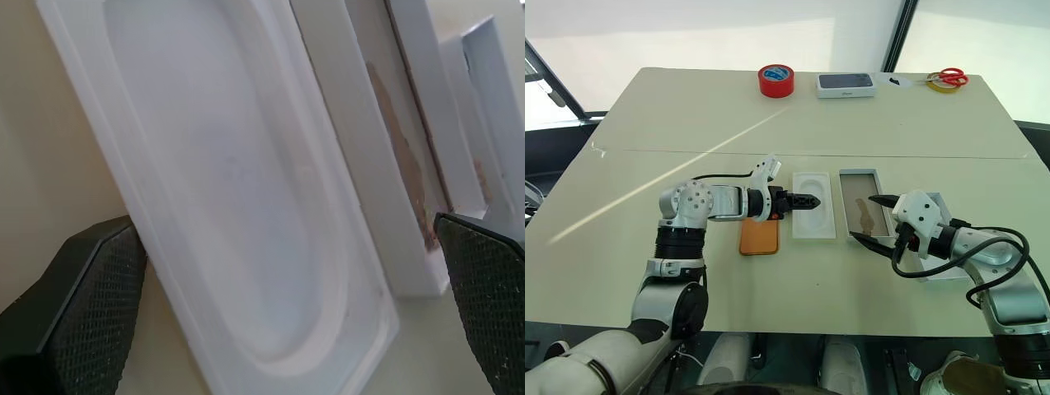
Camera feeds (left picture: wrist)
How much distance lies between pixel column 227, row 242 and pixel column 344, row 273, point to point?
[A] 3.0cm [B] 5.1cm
B
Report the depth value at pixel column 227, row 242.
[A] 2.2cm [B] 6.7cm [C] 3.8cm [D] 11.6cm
D
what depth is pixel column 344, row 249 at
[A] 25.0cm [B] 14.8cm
B
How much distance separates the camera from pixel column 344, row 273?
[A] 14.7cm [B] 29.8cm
A
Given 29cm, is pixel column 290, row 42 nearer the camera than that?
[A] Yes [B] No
A
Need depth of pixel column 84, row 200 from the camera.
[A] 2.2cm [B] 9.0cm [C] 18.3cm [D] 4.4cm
B
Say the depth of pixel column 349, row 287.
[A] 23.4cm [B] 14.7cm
B
